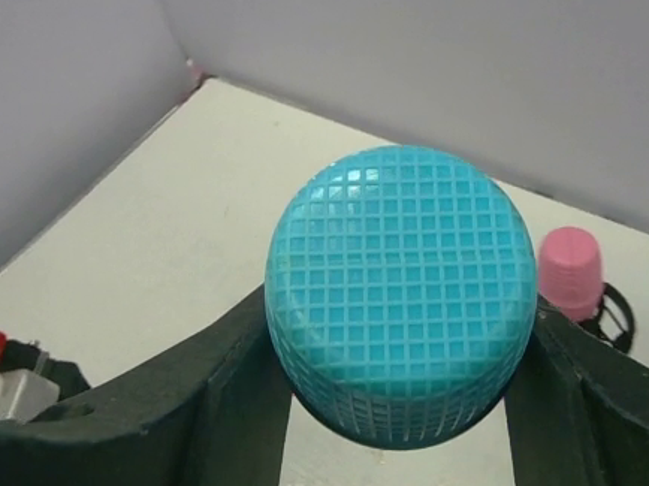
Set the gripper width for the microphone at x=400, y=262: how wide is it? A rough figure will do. Approximately 0.04m
